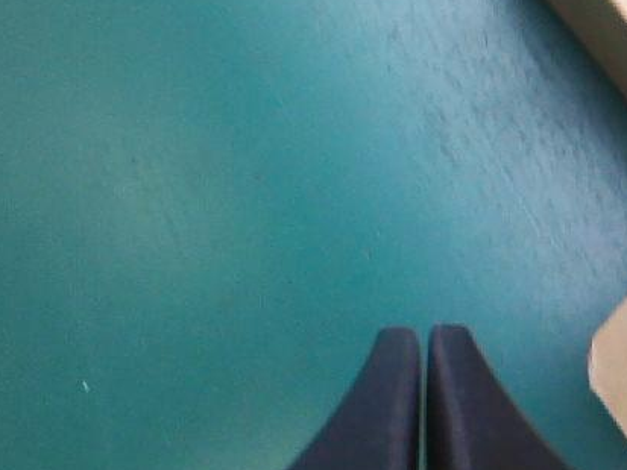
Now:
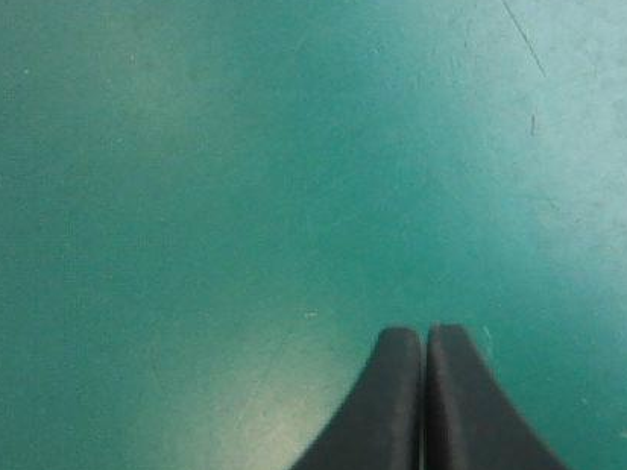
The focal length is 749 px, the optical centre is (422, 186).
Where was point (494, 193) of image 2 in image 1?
hidden
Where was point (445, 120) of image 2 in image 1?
hidden
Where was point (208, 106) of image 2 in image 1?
[279, 371]
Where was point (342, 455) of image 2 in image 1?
on the gripper
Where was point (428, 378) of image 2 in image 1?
on the gripper
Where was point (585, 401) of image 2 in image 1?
out of view
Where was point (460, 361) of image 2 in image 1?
on the gripper
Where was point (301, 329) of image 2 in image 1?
out of view
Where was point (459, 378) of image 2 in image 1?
on the gripper
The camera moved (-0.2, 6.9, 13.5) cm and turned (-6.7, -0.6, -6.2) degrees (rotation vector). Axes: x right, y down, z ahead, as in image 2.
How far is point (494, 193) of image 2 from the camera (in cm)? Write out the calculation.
Same point in image 1: hidden, so can't triangulate
Depth by eye ≈ 23.7 cm
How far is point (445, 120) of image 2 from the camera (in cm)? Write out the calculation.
Same point in image 1: hidden, so can't triangulate
Depth by eye ≈ 24.4 cm
